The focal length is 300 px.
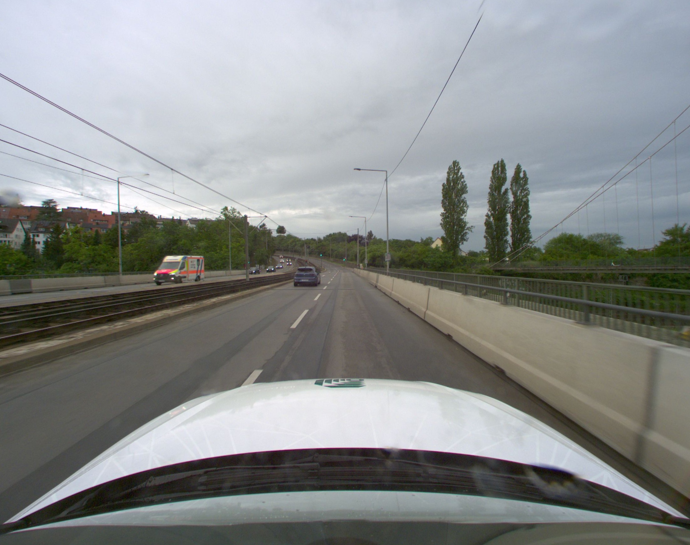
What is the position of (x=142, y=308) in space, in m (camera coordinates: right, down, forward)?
(-7.87, 1.38, 11.56)

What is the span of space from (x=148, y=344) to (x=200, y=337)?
3.16 feet

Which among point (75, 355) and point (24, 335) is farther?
point (24, 335)

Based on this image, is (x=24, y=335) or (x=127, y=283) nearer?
(x=24, y=335)

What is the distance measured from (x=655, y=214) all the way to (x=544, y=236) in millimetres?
19016

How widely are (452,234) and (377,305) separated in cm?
6763

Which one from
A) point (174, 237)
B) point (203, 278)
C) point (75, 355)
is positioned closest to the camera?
point (75, 355)

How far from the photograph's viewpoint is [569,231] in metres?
80.5

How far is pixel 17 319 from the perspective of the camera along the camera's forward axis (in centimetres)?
853

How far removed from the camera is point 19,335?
23.1 ft

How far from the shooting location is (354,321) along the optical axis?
324 inches

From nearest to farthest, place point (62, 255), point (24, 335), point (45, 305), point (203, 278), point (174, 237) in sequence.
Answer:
1. point (24, 335)
2. point (45, 305)
3. point (203, 278)
4. point (174, 237)
5. point (62, 255)

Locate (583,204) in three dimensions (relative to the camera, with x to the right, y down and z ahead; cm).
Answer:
(4327, -1228, 5620)

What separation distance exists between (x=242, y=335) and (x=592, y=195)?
6796 centimetres

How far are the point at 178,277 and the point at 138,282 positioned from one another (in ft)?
19.7

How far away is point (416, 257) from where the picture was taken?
70.4 meters

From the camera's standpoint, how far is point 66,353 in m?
5.13

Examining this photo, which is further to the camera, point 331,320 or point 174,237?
point 174,237

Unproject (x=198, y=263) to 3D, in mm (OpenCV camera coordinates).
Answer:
(-14934, -911, 30308)

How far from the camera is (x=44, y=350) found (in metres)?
5.47

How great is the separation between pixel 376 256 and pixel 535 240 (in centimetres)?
3950

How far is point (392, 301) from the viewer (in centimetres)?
1270

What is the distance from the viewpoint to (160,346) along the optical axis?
19.2 feet
